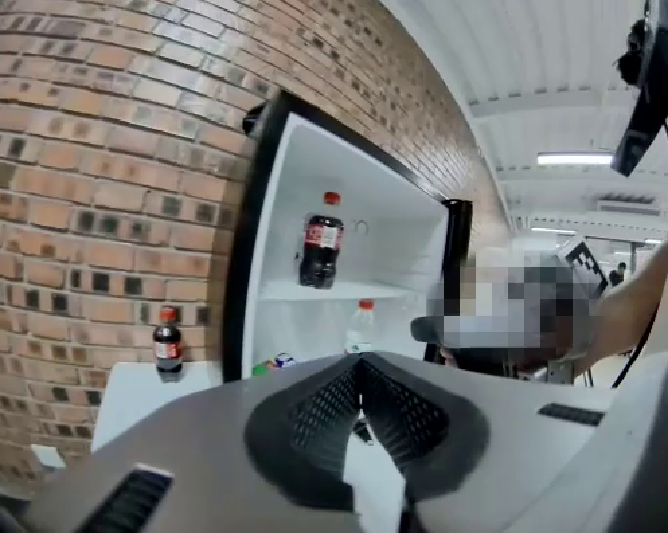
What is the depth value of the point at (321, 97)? 534 millimetres
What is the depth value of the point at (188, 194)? 390 millimetres
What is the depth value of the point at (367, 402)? 96 millimetres
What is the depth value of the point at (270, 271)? 365 millimetres
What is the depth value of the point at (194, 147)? 374 millimetres
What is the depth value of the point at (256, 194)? 175 millimetres
